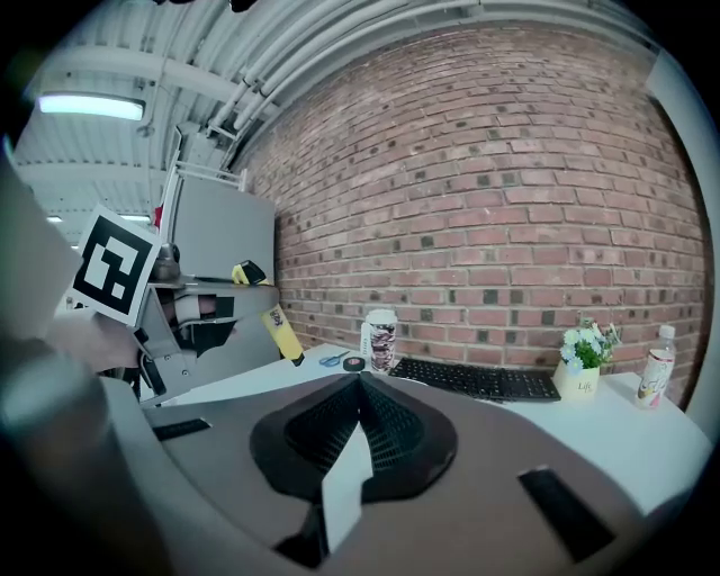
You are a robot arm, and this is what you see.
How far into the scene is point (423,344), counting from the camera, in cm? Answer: I'd say 51.8cm.
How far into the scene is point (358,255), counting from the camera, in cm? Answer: I'd say 63.4cm.
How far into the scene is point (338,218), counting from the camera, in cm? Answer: I'd say 67.6cm.
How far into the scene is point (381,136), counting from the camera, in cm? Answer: I'd say 54.2cm.
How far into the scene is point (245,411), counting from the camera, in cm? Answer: I'd say 5.2cm.
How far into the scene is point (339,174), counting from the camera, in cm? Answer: I'd say 66.2cm.
